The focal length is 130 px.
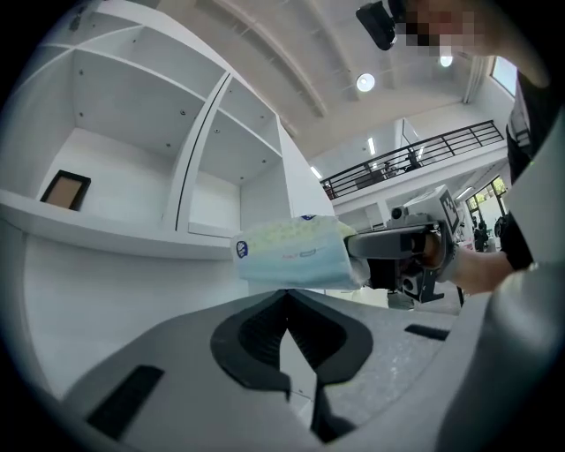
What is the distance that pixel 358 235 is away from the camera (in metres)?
0.131

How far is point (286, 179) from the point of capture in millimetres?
416

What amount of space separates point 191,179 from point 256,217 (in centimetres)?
30.2

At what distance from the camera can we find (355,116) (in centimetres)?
322.5

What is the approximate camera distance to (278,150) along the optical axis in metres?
0.459

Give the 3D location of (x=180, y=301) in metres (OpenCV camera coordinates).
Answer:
(-0.282, 0.212, 0.284)

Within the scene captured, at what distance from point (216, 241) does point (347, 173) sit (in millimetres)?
4616

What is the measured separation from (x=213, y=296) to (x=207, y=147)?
0.464 meters

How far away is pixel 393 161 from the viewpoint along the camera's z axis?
3.096m

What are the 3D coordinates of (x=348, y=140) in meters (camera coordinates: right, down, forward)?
(2.334, -3.001, 4.010)

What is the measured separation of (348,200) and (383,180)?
41.64 inches

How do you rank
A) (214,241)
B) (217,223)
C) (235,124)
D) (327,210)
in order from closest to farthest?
(214,241)
(235,124)
(217,223)
(327,210)

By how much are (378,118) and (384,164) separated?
65.18 inches

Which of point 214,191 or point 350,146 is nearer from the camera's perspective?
point 214,191

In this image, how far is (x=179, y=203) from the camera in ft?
0.509

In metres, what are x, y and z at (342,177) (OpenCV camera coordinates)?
(1.871, -1.484, 3.874)

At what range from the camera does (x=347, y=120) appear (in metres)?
3.387

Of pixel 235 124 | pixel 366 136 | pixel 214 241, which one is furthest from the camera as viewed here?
pixel 366 136

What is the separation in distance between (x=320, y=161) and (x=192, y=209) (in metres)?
5.281

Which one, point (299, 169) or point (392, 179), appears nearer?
point (299, 169)

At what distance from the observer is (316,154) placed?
4.412 metres

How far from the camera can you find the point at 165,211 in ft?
0.449

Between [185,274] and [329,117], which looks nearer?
[185,274]
